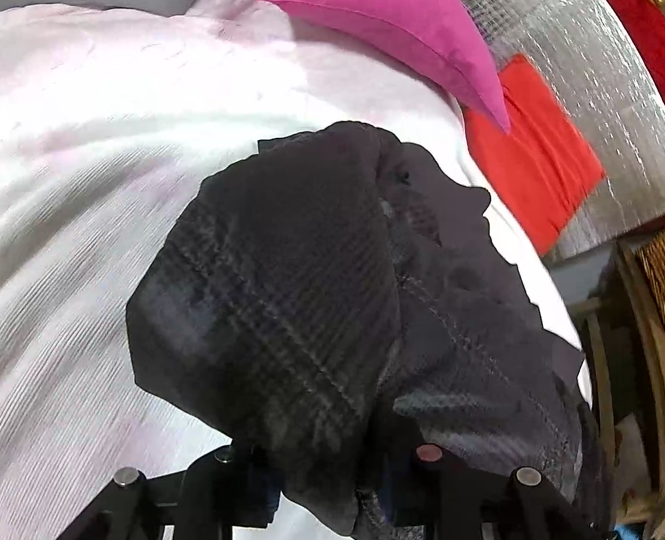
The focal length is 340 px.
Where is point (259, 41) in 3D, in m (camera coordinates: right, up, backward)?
(-0.089, 0.294, -0.344)

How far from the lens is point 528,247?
0.60m

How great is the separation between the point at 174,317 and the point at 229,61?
293 millimetres

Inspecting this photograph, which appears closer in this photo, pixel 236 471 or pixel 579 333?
pixel 236 471

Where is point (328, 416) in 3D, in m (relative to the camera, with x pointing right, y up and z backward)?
(-0.001, -0.041, -0.089)

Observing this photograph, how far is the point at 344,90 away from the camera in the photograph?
39.0 cm

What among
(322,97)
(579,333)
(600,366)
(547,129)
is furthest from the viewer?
(579,333)

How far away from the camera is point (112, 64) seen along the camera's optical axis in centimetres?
18.2

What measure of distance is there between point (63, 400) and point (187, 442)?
0.192 ft

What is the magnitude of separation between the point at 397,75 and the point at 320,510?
1.582ft

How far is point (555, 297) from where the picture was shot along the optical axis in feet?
2.09

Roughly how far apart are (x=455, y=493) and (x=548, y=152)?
0.89 meters

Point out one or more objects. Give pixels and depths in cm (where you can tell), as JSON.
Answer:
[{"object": "white bedspread", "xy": [23, 202]}, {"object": "black checked garment", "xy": [300, 285]}, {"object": "pink pillow", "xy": [377, 1]}, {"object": "red folded cloth", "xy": [530, 170], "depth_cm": 67.3}, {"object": "silver foil mat", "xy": [595, 66]}]

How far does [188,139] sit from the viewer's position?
19.0 cm

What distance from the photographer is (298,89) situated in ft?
1.09

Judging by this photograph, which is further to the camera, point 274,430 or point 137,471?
point 274,430

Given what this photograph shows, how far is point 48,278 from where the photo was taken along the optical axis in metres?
0.11

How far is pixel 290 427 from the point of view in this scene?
0.287ft
